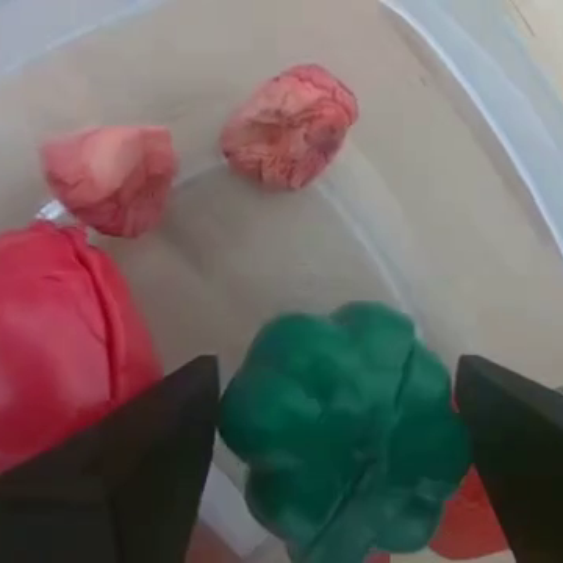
Q1. Tell me how wide the small pink round fruit at (x=286, y=127) is. Give it in centimeters. Number only.
A1. 2.8

Q2. Please report the distance between the lens and the small pink round fruit at (x=286, y=127). Give it in centimeters. Number only.
A2. 10.6

Q3. Compute the depth of the green toy pepper at (x=341, y=427) in camera coordinates. Give it in centimeters. Number only.
A3. 10.1

